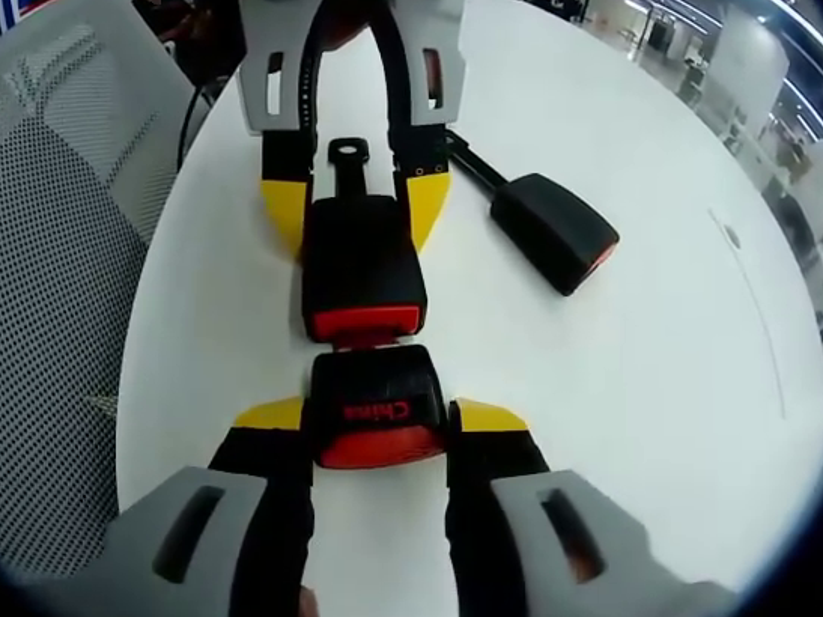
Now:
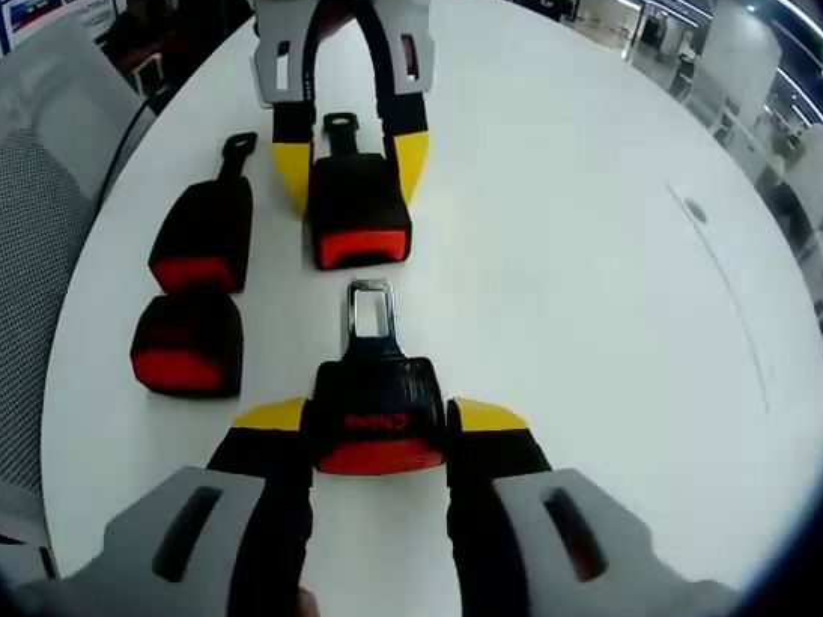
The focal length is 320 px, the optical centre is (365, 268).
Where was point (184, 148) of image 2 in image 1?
hidden
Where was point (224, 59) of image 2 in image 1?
hidden
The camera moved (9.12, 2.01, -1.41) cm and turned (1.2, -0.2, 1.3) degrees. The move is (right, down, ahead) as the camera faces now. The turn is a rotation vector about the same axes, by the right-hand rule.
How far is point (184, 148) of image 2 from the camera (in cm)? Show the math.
Same point in image 1: hidden, so can't triangulate
Depth by eye: about 24.9 cm
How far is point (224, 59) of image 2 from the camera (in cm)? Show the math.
Same point in image 1: hidden, so can't triangulate
Depth by eye: about 40.2 cm
